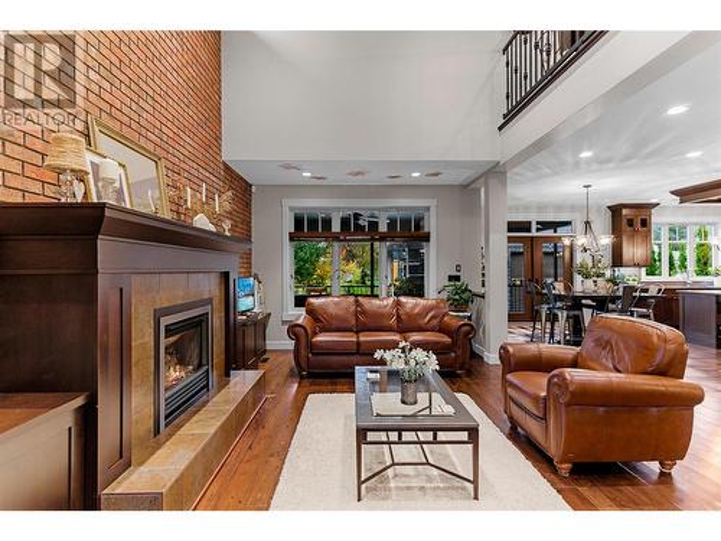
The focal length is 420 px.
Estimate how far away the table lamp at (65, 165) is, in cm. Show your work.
Endpoints: (66, 132), (66, 201)
Physical size ≈ 34.5 cm
Size in the image = 201 − 132 = 69 px
Distance from the camera = focal length × physical size ÷ size in the image = 420 × 34.5 ÷ 69 = 210.0 cm
